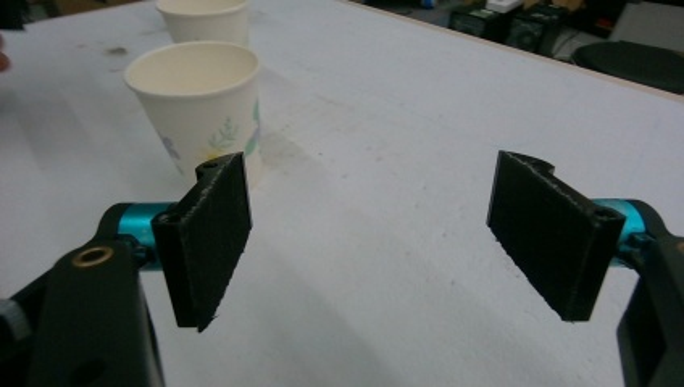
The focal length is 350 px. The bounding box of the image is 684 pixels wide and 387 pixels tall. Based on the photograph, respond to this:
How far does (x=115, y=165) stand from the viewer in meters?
0.256

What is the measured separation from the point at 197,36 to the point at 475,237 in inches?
9.99

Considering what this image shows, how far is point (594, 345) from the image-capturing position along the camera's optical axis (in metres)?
0.165

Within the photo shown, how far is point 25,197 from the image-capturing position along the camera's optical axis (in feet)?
0.757

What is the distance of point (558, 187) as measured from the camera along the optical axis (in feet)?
0.273

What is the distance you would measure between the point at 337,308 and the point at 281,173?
112 mm

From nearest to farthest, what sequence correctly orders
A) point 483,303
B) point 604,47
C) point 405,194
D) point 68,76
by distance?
point 483,303 < point 405,194 < point 68,76 < point 604,47

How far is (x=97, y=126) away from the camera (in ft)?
0.959

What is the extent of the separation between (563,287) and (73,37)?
0.568 meters

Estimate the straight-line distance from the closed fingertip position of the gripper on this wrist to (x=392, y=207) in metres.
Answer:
0.119

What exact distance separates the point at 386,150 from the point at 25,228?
241 mm

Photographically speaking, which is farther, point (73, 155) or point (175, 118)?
point (73, 155)

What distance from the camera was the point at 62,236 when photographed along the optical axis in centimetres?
20.7

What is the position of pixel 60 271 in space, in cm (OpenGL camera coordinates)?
(-5.1, -1.4, -6.2)

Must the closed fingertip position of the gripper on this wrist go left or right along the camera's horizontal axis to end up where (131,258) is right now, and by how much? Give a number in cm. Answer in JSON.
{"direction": "left", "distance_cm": 4.9}

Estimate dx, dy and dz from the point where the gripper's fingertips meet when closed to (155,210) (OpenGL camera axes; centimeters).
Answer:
(-5.3, 0.2, 2.9)

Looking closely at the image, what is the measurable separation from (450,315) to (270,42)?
1.260 feet

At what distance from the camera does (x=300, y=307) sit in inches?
6.95

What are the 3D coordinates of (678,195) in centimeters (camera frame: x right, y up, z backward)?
(23.3, -0.2, -24.1)

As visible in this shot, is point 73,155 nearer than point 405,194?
No

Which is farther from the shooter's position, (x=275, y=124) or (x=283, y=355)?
(x=275, y=124)

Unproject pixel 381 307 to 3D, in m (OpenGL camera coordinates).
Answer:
(0.020, -0.058, -0.177)

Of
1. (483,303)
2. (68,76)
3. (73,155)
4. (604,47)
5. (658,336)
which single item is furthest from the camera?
(604,47)

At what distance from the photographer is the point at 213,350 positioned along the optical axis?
160 millimetres

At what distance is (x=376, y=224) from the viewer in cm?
21.7

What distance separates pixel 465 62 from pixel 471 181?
0.212m

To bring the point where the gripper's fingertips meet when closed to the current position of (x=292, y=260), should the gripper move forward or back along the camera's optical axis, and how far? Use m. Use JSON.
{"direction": "forward", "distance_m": 0.084}
